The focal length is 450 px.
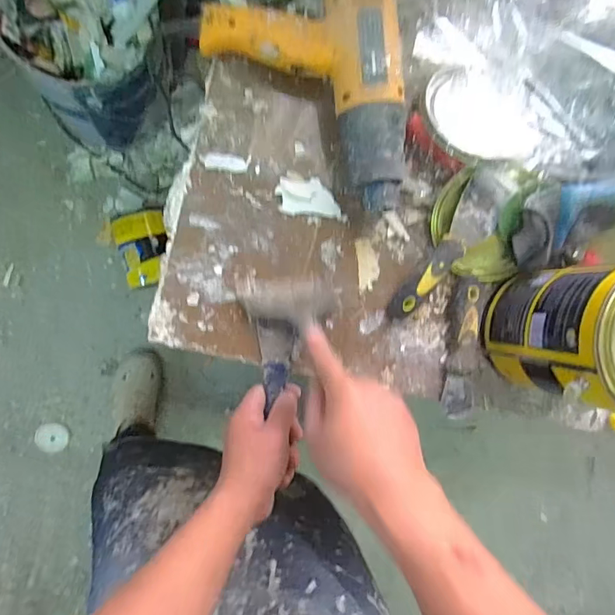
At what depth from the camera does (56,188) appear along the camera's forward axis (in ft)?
3.554

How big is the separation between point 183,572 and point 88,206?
989 mm

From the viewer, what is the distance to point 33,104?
1.048 m

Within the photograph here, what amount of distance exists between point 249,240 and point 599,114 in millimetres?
397

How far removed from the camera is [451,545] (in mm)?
294

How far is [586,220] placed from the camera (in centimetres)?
49.8

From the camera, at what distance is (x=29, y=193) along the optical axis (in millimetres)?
1074

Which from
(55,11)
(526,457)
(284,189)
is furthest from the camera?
(526,457)

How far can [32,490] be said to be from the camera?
1.111m

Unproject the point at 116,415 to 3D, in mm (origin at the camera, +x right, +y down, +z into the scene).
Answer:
(-478, 270, 1124)

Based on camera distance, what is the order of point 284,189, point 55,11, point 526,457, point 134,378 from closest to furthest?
point 284,189 → point 55,11 → point 134,378 → point 526,457

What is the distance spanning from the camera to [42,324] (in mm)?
1102

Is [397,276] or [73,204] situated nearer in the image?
[397,276]

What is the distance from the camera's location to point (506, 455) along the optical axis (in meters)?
1.425

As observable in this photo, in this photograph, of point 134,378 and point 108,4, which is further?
point 134,378

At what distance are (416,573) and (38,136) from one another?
1.197 meters

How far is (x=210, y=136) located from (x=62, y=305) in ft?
2.741

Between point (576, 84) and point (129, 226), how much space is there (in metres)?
0.886

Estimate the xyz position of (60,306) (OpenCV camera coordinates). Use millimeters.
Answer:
(-613, -2, 1110)

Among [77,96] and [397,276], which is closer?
[397,276]

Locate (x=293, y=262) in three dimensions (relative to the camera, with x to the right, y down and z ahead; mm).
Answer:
(-16, -49, 493)

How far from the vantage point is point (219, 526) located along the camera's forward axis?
377 millimetres

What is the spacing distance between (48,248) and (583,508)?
175.2cm
